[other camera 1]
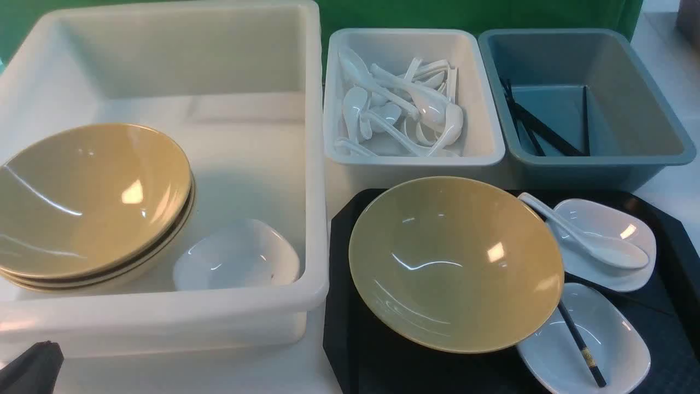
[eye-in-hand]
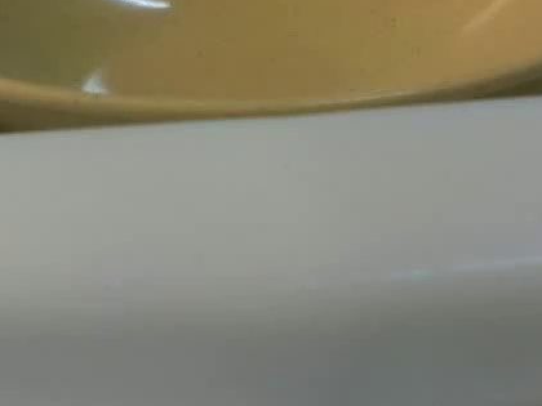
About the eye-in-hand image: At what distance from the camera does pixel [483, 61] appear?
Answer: 0.288 metres from the camera.
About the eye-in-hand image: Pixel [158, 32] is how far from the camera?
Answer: Maybe 0.334 metres.
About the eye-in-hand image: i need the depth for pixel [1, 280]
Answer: That's 0.113 metres.
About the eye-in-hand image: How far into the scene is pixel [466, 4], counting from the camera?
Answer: I'd say 0.309 metres.
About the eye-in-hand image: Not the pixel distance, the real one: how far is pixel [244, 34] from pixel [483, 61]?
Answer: They're about 0.076 metres apart.
